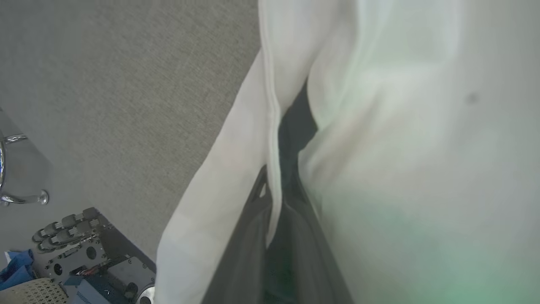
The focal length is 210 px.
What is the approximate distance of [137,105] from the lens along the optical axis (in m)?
0.129

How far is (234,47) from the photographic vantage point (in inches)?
4.37

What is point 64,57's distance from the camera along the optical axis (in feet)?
0.470

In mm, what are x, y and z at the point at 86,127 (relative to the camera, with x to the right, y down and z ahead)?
(-133, -17, 147)

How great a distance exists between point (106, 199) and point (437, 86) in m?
0.222

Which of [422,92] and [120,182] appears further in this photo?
[120,182]

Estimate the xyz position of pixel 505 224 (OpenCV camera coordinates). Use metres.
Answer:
(0.106, 0.033, 0.090)

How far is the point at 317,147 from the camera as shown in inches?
4.11

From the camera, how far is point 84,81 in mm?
140

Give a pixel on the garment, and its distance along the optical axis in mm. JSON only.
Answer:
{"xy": [400, 148], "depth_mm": 102}

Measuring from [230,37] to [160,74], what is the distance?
0.047m

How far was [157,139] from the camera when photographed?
0.420ft

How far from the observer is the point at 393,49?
0.094 meters

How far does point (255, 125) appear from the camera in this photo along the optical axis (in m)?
0.113

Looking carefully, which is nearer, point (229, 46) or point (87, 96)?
point (229, 46)

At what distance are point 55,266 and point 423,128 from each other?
65.7 cm

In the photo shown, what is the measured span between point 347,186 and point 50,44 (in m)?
0.228

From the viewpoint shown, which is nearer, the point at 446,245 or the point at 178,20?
the point at 446,245
